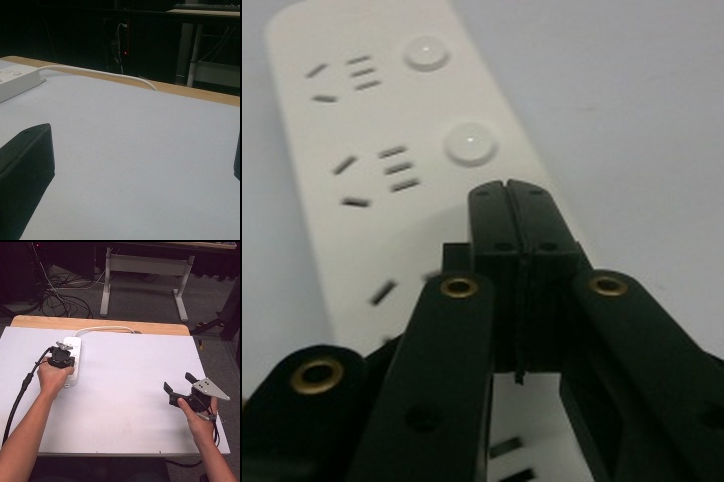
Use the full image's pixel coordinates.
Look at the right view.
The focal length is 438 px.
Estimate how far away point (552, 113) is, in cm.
18.1
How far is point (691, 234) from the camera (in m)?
0.153
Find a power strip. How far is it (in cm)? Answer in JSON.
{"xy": [351, 121], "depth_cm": 14.1}
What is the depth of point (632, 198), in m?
0.160
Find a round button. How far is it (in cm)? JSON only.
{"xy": [469, 143], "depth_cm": 13.3}
